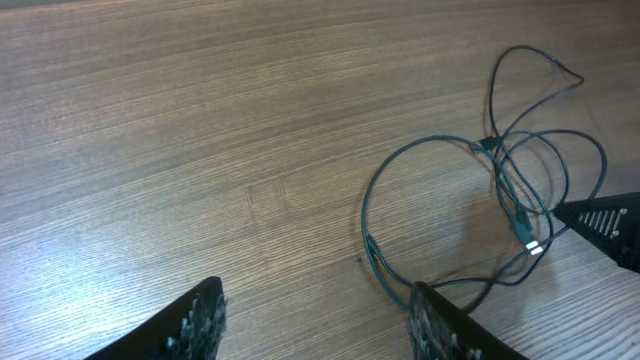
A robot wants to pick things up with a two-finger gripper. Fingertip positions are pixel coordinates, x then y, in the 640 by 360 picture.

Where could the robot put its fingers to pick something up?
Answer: [[359, 251], [383, 237]]

